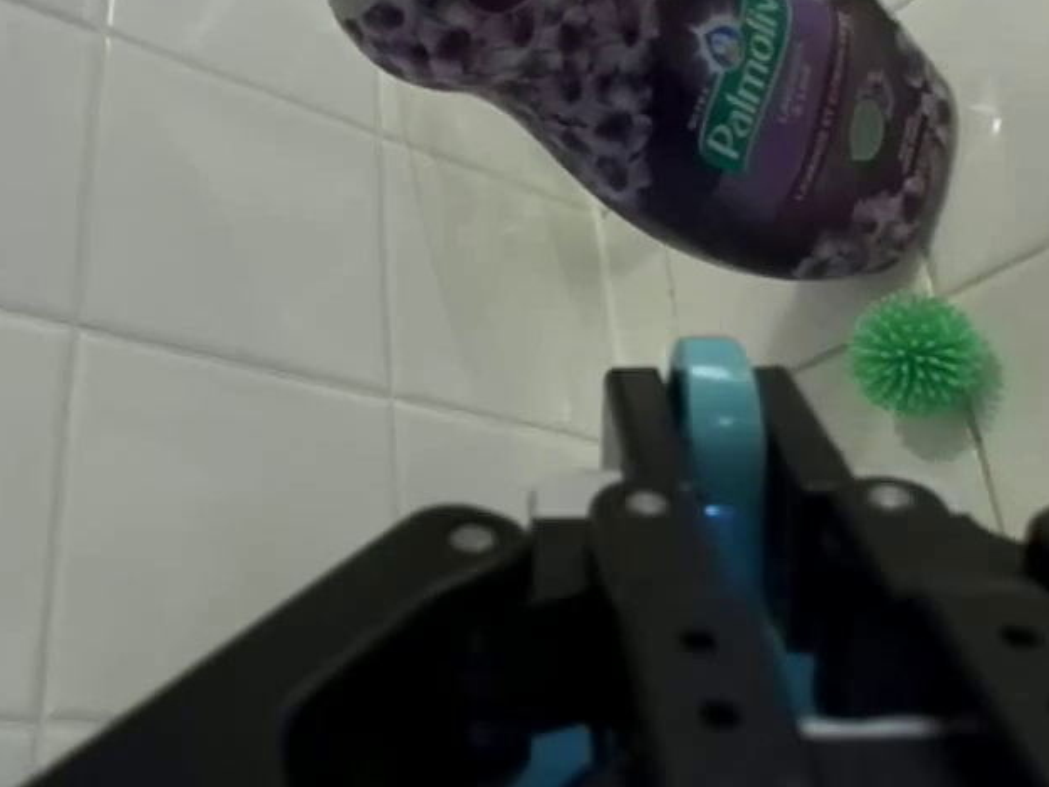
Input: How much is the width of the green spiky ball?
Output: roughly 0.041 metres
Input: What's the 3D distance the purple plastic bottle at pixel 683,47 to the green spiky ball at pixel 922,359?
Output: roughly 0.118 metres
